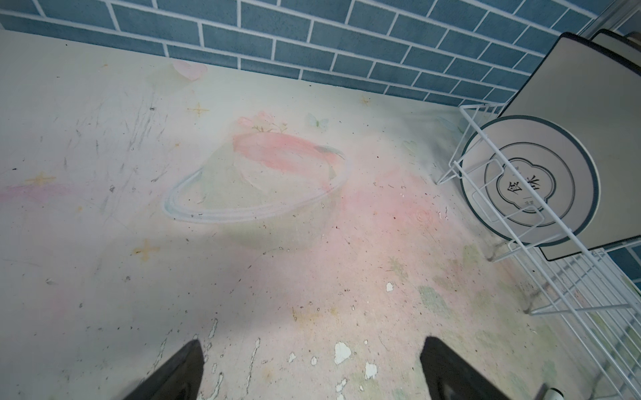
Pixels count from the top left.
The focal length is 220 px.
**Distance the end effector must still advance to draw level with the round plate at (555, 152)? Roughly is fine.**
Measured along the approach axis, the fingertips are short of the round plate at (555, 152) by 8 in.

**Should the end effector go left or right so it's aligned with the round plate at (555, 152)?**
To center on the round plate at (555, 152), the arm must translate right.

